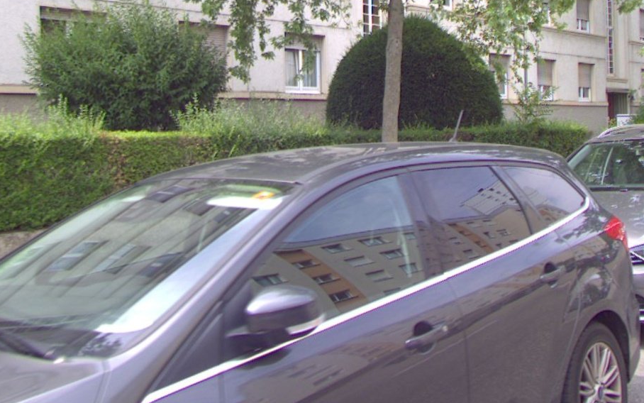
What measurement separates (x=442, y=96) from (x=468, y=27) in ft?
6.69

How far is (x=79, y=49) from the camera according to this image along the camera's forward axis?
1087cm

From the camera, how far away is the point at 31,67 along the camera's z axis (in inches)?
460

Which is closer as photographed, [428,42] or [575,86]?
[428,42]

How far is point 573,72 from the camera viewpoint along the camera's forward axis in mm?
31040

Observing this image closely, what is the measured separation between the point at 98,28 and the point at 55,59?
930mm

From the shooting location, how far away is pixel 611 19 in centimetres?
3397

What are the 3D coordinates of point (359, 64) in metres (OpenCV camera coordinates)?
(0.82, -2.98, 15.64)

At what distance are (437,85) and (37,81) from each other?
795cm

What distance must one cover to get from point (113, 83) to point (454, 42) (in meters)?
7.94

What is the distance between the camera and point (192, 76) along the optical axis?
11.1 m

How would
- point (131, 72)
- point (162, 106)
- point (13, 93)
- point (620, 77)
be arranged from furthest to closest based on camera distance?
point (620, 77) > point (13, 93) > point (162, 106) > point (131, 72)

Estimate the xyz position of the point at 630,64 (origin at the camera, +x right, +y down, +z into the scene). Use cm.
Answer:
(1513, -654, 3531)

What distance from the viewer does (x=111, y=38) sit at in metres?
10.8

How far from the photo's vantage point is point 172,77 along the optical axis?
35.8 ft

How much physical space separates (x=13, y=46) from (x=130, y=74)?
5264 millimetres

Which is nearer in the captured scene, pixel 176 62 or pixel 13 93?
pixel 176 62

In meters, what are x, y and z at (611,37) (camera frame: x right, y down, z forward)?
(13.56, -7.46, 33.55)

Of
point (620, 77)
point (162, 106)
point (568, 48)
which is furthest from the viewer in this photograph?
point (620, 77)

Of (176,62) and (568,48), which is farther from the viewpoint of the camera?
(568,48)

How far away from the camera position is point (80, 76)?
10751 mm

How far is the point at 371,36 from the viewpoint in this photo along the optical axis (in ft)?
52.7

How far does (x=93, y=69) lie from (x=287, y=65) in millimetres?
9858
